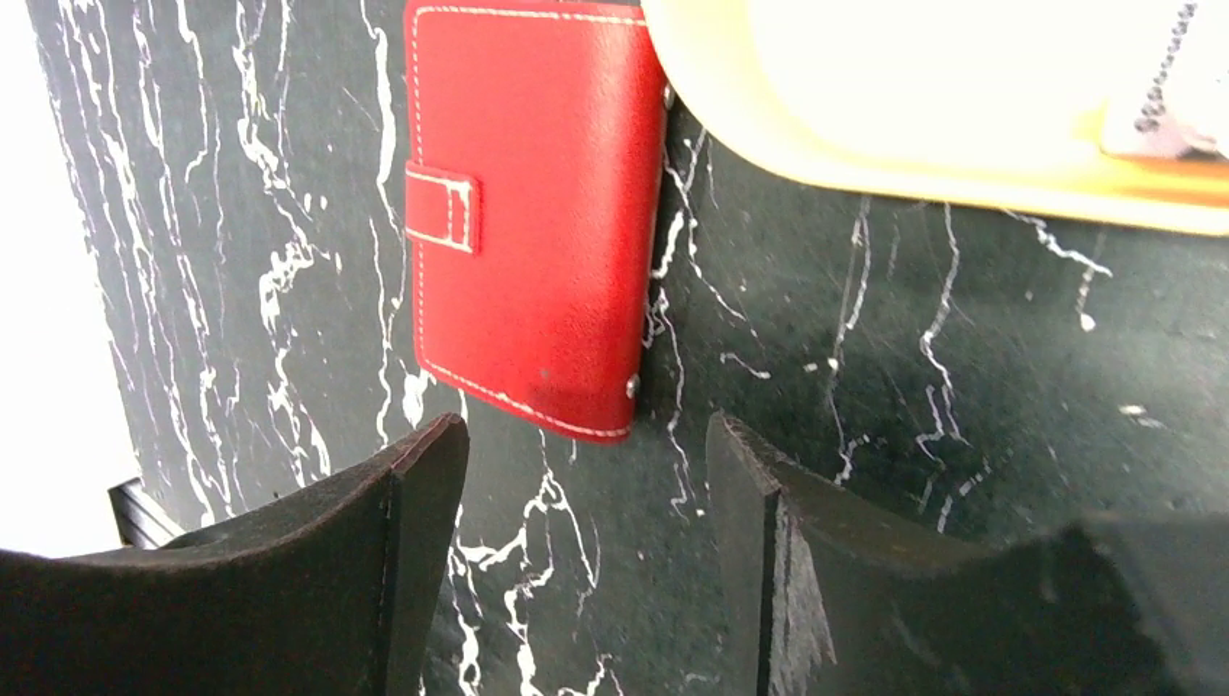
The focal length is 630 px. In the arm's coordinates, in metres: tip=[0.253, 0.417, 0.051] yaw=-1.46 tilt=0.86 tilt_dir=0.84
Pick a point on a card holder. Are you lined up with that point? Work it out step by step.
Card holder: at (535, 79)
Spot straight below the gripper: (632, 405)
Offset right in the image ~ -0.017 m
Offset up in the image ~ 0.079 m
Image right, in the arm's axes = (cos(yaw), sin(yaw)) = (cos(-1.46), sin(-1.46)) = (0.111, -0.994)
Image up, in the arm's axes = (-sin(yaw), cos(yaw)) = (0.994, 0.111)
Move = offset right * image right + offset up * image up = -0.017 * (0.111, -0.994) + 0.079 * (0.994, 0.111) = (0.077, 0.026) m
New position = tip + move = (0.253, 0.417) + (0.077, 0.026) = (0.330, 0.443) m
Length of the move = sqrt(0.077**2 + 0.026**2) = 0.081 m
Lined up (within 0.02 m)? 0.081 >= 0.02, so no
